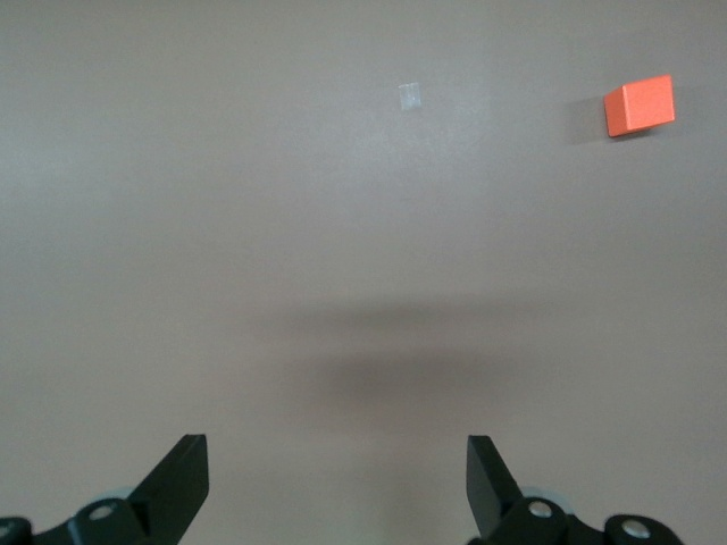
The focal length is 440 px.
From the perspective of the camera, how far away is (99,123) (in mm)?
577

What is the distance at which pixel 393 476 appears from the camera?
61.8 centimetres

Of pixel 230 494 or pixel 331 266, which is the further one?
pixel 230 494

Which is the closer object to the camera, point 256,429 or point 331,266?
point 331,266

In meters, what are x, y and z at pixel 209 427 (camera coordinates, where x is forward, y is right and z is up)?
(0.632, -0.227, -0.216)

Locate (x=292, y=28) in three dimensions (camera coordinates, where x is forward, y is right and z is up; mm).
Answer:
(536, -92, 305)

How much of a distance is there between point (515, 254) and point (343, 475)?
15.23 inches

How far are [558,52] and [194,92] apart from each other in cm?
44.8

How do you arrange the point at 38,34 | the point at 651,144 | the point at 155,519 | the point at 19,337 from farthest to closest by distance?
1. the point at 19,337
2. the point at 38,34
3. the point at 651,144
4. the point at 155,519

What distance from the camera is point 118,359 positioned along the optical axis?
628 millimetres

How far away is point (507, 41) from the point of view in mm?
517

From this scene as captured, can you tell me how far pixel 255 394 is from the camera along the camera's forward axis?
0.617m

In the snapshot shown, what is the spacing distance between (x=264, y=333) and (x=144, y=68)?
0.376 meters

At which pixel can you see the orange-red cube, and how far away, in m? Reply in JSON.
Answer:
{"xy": [640, 105], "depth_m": 0.473}

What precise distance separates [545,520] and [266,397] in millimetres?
560

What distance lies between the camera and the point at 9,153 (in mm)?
594

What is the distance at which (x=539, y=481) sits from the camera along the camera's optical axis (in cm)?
59.9

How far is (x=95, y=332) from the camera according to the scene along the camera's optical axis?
0.625 m
